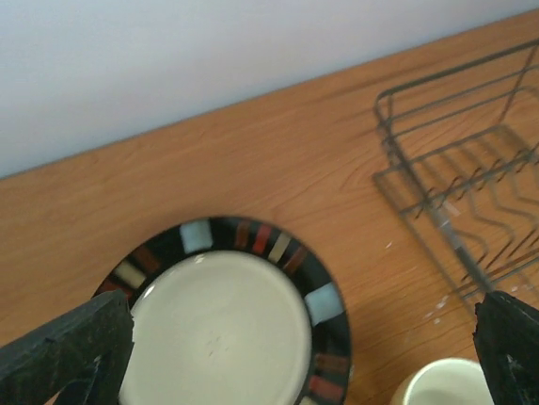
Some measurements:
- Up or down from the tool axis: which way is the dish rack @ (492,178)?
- down
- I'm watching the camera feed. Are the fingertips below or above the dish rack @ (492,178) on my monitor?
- below
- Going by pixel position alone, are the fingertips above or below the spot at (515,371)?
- above
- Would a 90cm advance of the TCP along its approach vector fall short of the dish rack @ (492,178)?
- no
